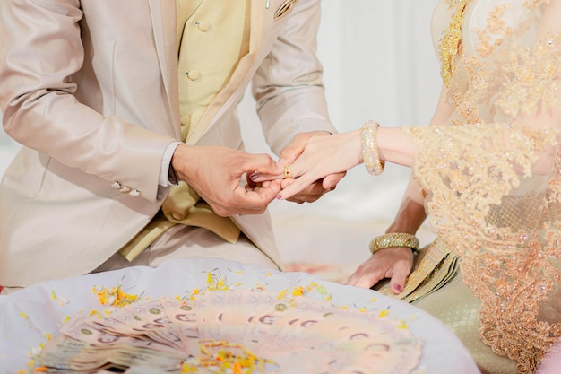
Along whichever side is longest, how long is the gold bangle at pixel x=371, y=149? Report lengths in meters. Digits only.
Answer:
0.07
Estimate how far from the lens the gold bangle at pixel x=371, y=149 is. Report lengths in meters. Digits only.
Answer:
1.49
